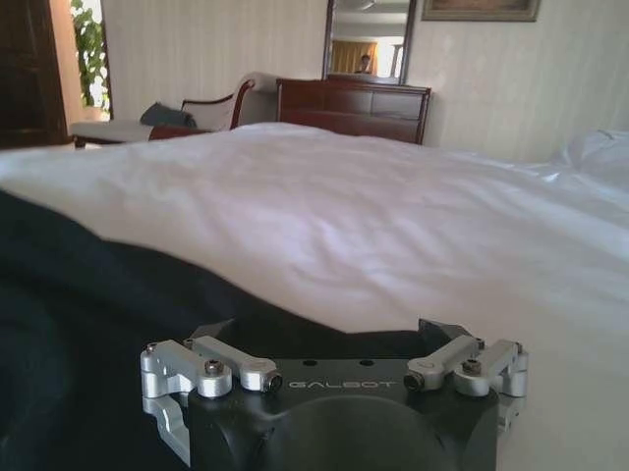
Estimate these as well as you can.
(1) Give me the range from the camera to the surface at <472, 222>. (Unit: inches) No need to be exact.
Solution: 18 in
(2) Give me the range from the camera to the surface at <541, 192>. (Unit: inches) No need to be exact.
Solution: 24 in
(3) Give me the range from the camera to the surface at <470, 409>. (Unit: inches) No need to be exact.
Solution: 4 in
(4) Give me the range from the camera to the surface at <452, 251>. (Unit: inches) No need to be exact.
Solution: 15 in
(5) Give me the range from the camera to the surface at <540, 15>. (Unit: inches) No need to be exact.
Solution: 105 in
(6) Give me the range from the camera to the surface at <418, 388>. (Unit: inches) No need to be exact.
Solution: 5 in
